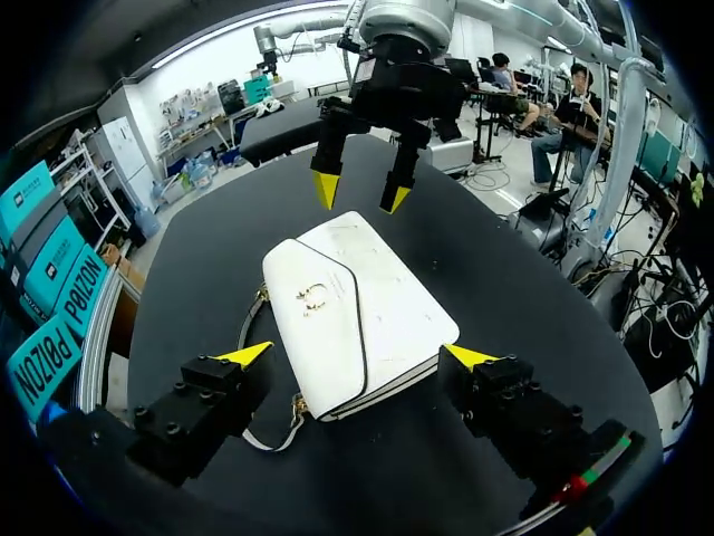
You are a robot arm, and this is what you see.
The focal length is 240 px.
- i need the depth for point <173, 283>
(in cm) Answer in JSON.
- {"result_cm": 36.2}
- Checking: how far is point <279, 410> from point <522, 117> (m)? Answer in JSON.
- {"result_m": 4.073}
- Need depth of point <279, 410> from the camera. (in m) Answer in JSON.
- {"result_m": 0.198}
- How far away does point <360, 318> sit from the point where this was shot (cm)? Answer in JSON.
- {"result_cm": 19.3}
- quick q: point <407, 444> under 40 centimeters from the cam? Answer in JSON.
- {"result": true}
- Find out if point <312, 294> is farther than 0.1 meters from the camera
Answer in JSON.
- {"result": true}
